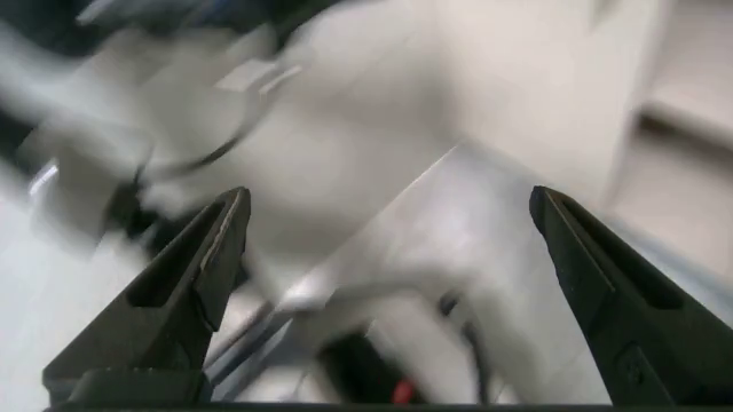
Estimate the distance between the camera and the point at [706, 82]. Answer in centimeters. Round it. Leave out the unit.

48

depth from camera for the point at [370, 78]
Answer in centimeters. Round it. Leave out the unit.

75

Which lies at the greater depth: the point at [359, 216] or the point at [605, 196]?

point at [359, 216]

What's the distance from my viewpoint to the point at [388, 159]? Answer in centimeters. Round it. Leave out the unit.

93

